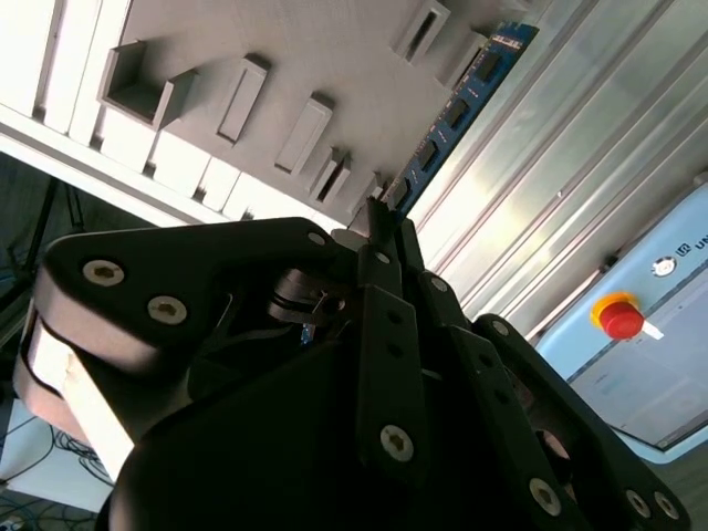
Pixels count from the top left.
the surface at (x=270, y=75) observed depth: 28cm
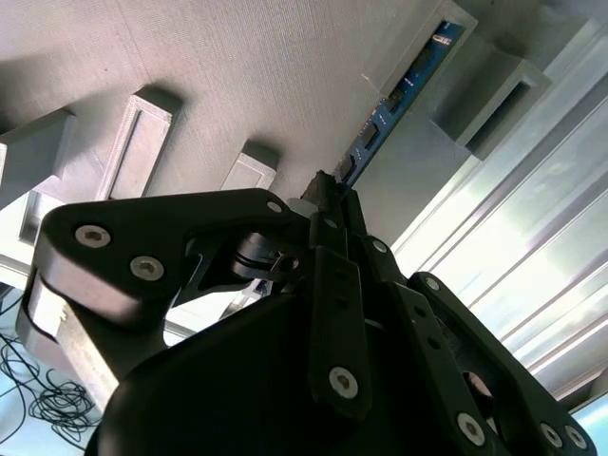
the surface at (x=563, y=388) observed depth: 26cm
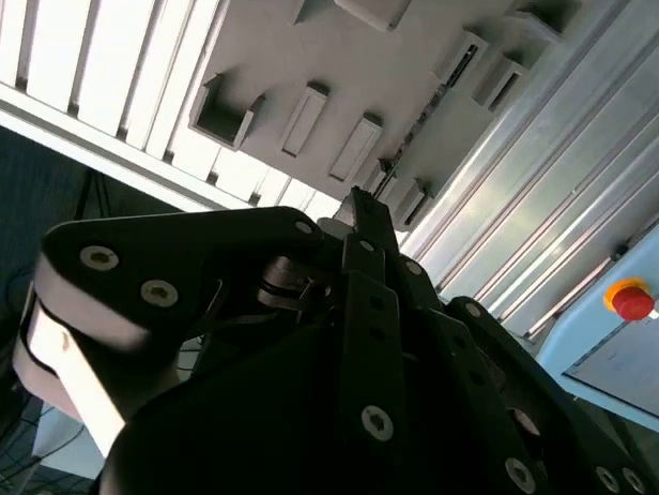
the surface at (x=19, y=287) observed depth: 147cm
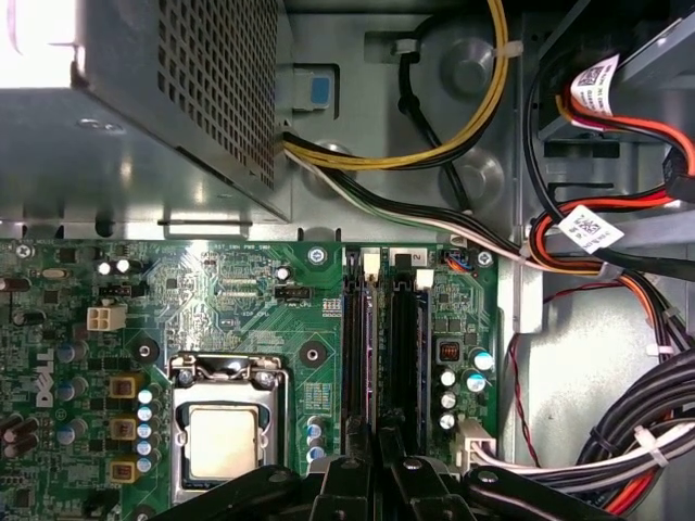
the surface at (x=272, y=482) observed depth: 9cm
